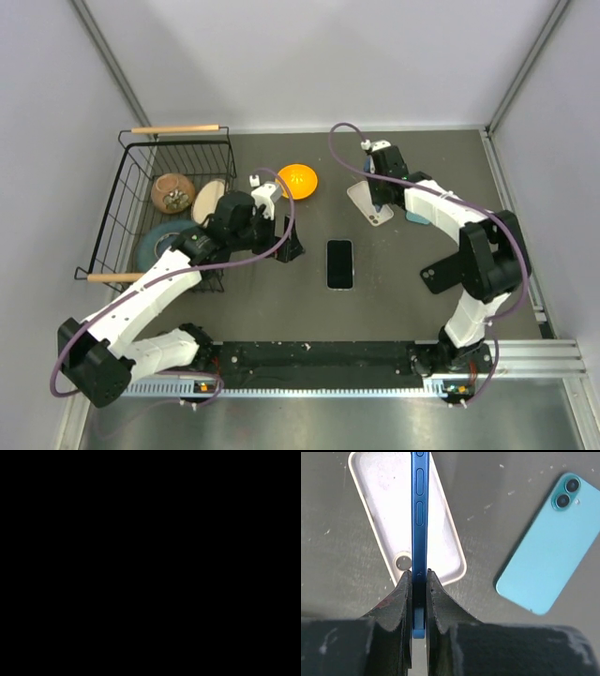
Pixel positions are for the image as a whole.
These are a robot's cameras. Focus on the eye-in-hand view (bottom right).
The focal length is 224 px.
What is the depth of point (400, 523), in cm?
22.4
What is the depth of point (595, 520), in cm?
23.8
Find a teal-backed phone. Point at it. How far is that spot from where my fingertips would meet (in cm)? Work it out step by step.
Where the fingertips would meet: pixel (421, 575), depth ≈ 14.9 cm
Teal-backed phone: pixel (552, 560), depth ≈ 24.1 cm
Ahead = object depth − fingertip depth = 24.1 − 14.9 = 9.2 cm
Right of the fingertips ≈ 14.0 cm
Down from the fingertips ≈ -0.3 cm
Distance = √(ahead² + right² + down²) = √(9.2² + 14.0² + (-0.3)²) = 16.8 cm
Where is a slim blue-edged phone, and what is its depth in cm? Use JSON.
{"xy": [420, 481], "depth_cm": 9.8}
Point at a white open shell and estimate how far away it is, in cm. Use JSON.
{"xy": [381, 492], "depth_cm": 21.8}
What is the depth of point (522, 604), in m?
0.245
